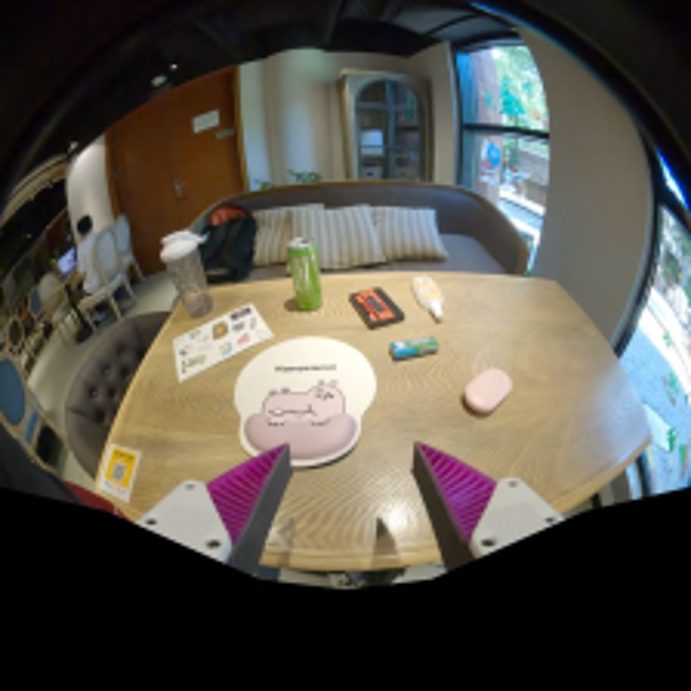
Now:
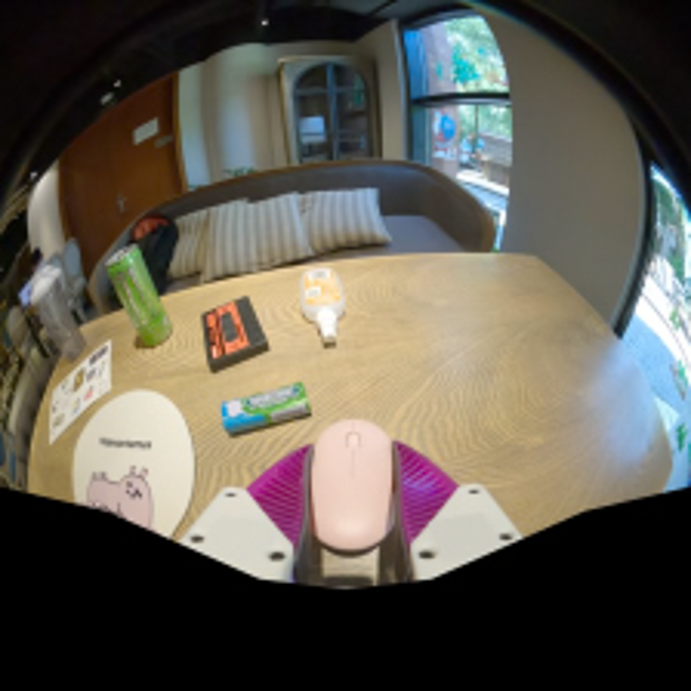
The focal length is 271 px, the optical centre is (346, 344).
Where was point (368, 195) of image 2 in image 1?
[429, 216]
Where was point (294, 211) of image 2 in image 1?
[368, 221]
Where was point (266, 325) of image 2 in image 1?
[399, 306]
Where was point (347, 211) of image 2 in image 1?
[413, 227]
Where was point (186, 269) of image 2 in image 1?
[269, 259]
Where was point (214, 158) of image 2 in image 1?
[276, 158]
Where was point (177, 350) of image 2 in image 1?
[333, 315]
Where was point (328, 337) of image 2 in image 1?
[439, 317]
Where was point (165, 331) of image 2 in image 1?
[319, 301]
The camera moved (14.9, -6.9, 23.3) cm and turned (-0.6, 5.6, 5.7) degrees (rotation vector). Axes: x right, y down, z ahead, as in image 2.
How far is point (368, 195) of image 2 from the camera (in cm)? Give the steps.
Match in image 1: (429, 216)
Lens distortion: too large to triangulate
Depth ≈ 110.2 cm
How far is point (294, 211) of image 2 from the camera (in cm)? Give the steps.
Match in image 1: (368, 221)
Lens distortion: too large to triangulate
Depth ≈ 104.4 cm
